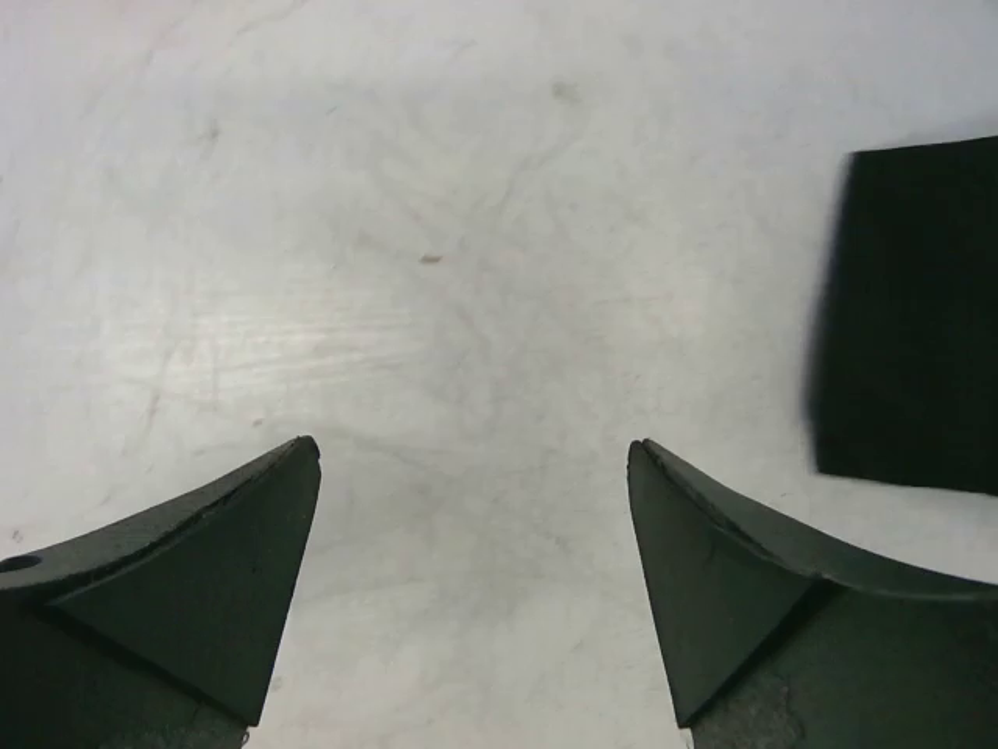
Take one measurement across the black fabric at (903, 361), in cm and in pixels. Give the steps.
Physical size: about 23.3 cm
Opposite edges: (903, 149), (903, 484)
Size in pixels = 484 - 149 = 335 px
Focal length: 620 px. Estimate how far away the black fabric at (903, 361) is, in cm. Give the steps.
Depth = focal length * physical size / size in pixels = 620 * 23.3 / 335 = 43.1 cm
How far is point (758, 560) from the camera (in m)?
0.077
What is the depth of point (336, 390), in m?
0.315
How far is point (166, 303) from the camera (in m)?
0.293
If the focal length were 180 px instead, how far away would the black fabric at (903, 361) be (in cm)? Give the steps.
Depth = focal length * physical size / size in pixels = 180 * 23.3 / 335 = 12.5 cm
